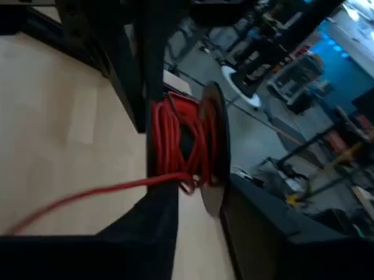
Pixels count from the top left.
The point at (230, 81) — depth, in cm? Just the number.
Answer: 179.7
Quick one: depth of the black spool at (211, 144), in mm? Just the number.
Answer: 113
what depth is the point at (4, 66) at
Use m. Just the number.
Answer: 0.409
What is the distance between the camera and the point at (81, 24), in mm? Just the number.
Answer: 134
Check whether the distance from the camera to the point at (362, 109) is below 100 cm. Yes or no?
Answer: No
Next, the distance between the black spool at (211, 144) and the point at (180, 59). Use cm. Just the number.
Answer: 289.8
